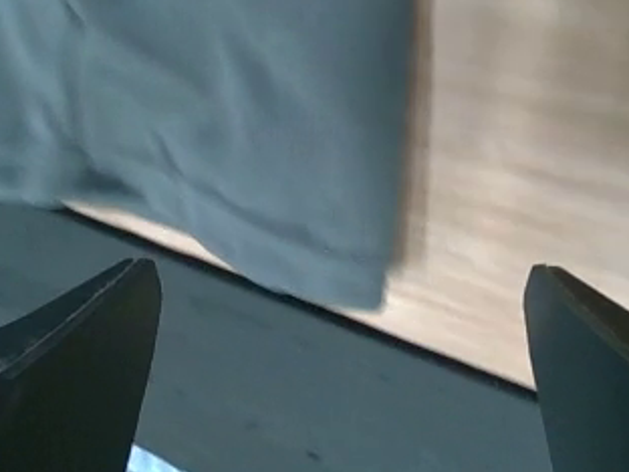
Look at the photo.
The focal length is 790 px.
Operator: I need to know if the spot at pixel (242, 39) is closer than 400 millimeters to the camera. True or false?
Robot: True.
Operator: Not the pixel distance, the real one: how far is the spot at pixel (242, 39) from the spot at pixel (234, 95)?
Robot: Approx. 18 millimeters.
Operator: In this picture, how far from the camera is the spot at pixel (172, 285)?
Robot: Approx. 275 millimeters.
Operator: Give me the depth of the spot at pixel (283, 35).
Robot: Approx. 199 millimeters.
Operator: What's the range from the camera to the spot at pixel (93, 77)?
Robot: Approx. 245 millimeters.
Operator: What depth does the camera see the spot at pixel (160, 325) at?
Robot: Approx. 289 millimeters.
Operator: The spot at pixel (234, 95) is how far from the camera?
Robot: Approx. 218 millimeters.
